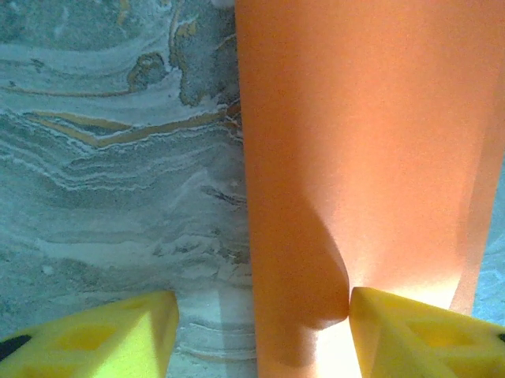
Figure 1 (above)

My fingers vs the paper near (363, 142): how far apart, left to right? Right: 0.029 metres.
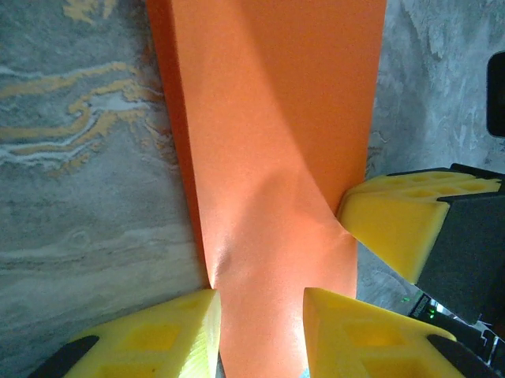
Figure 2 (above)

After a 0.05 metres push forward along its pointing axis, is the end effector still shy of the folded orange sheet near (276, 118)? No.
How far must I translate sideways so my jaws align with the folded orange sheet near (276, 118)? Right: 0.004 metres.
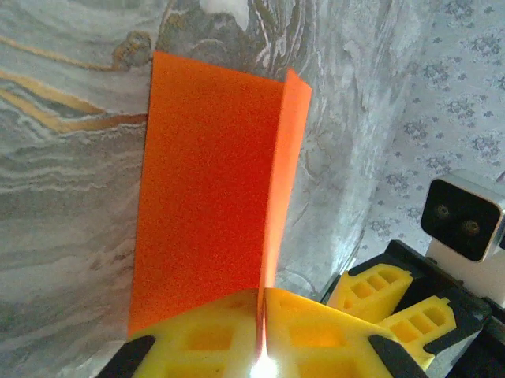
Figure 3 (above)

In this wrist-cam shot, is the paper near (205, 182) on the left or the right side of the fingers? Left.
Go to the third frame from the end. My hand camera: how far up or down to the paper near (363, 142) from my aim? Up: 0.046 metres.
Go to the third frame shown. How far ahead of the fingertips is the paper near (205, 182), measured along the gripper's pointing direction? 0.009 metres.
